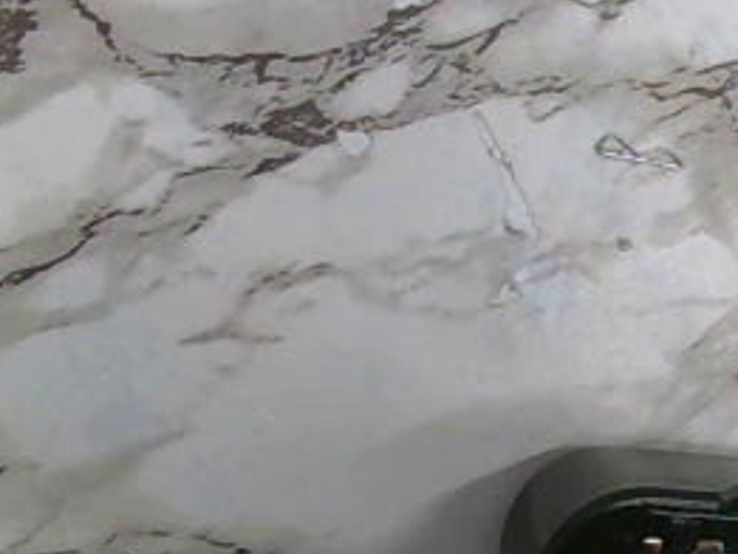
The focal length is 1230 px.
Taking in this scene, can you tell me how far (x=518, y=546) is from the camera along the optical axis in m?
0.163

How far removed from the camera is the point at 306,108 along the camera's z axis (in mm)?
153

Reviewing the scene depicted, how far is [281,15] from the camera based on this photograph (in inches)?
5.92

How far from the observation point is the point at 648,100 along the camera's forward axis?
16.1cm

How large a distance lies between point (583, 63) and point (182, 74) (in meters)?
0.049

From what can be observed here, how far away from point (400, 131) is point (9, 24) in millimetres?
43

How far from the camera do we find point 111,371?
153 mm

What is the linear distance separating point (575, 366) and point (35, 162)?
70mm

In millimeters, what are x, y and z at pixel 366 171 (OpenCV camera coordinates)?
(0, -13, 155)

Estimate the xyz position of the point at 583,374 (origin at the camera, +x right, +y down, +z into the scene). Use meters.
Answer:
(0.029, 0.013, 0.166)

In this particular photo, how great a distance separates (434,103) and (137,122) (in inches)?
1.36

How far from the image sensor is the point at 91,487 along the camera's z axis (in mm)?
155

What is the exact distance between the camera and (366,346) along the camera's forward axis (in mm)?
159

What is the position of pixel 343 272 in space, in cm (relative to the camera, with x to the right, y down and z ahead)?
(-0.3, 0.0, 15.7)

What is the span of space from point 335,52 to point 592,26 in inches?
1.29

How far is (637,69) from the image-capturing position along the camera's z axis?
16.0 centimetres

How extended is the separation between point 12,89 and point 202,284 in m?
0.029

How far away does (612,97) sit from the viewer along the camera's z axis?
0.160 metres
